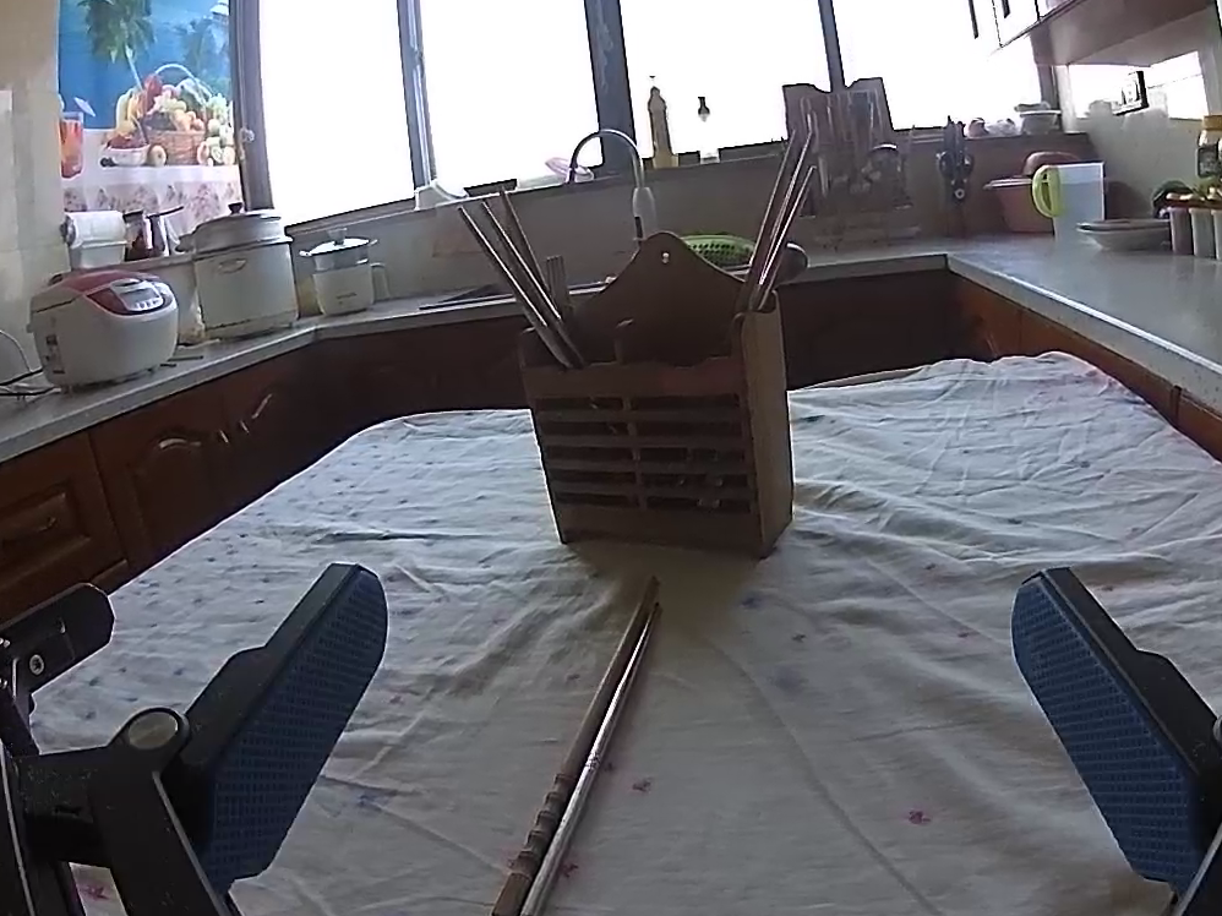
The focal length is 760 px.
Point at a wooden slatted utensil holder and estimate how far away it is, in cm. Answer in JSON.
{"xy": [661, 441], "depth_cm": 40.9}
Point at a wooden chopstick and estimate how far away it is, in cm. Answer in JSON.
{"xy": [525, 867], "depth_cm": 19.0}
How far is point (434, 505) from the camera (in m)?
0.531
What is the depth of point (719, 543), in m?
0.411
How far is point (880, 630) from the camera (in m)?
0.310
